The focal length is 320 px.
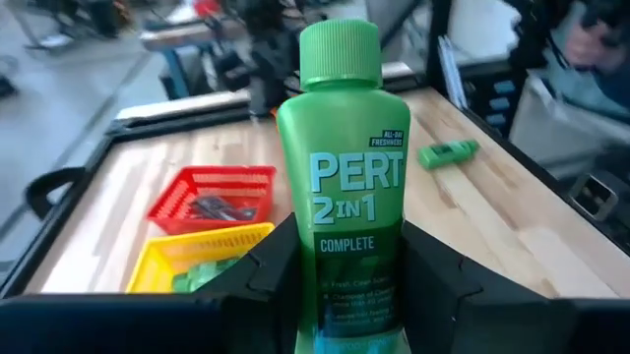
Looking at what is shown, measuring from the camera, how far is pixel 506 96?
36.47 inches

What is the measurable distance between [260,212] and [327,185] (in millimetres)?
405

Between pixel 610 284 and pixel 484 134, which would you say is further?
pixel 484 134

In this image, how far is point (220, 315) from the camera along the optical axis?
0.034m

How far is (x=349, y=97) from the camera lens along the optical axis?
0.268ft

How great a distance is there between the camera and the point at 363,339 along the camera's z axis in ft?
0.264

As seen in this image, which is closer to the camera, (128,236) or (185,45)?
(128,236)

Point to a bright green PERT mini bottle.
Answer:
[341,147]

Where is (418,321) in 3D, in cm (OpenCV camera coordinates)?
(2.5, 3.4, 7.7)

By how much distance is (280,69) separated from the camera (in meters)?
0.513

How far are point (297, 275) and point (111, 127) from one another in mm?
992

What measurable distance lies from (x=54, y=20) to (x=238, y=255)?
493.0 cm

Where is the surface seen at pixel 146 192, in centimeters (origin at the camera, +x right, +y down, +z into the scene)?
(-34.6, 2.5, 64.3)

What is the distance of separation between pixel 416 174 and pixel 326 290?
1.748ft

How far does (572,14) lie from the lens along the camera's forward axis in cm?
78.6

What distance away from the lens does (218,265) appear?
42.5 centimetres

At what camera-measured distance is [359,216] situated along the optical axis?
80 mm

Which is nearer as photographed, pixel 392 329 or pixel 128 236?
pixel 392 329
